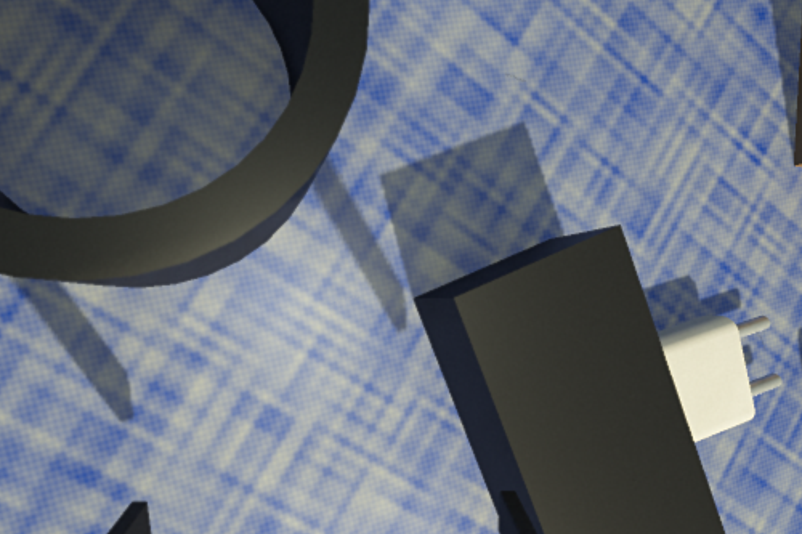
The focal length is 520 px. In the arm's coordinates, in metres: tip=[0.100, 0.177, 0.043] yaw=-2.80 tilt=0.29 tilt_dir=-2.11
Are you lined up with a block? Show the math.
Block: pixel (586, 435)
Where the gripper would land: (309, 470)
Offset right in the picture ~ 0.063 m
Offset up in the picture ~ 0.012 m
Picture right, in the arm's axes = (cos(yaw), sin(yaw)) = (cos(-2.80), sin(-2.80)) = (-0.942, -0.335)
Picture up, in the arm's axes = (-sin(yaw), cos(yaw)) = (0.335, -0.942)
Move = offset right * picture right + offset up * picture up = 0.063 * (-0.942, -0.335) + 0.012 * (0.335, -0.942) = (-0.055, -0.032) m
Target = tip + move = (0.100, 0.177) + (-0.055, -0.032) = (0.045, 0.145) m
Length of the move = sqrt((-0.055)**2 + (-0.032)**2) = 0.064 m
Lined up (within 0.02 m)? 0.064 >= 0.02, so no
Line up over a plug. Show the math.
Plug: pixel (714, 371)
Where the gripper would land: (309, 470)
Offset right in the picture ~ 0.117 m
Offset up in the picture ~ 0.021 m
Picture right, in the arm's axes = (cos(yaw), sin(yaw)) = (cos(-2.80), sin(-2.80)) = (-0.942, -0.335)
Picture up, in the arm's axes = (-sin(yaw), cos(yaw)) = (0.335, -0.942)
Move = offset right * picture right + offset up * picture up = 0.117 * (-0.942, -0.335) + 0.021 * (0.335, -0.942) = (-0.103, -0.059) m
Target = tip + move = (0.100, 0.177) + (-0.103, -0.059) = (-0.003, 0.118) m
Length of the move = sqrt((-0.103)**2 + (-0.059)**2) = 0.119 m
Already lined up (within 0.02 m)? 0.119 >= 0.02, so no
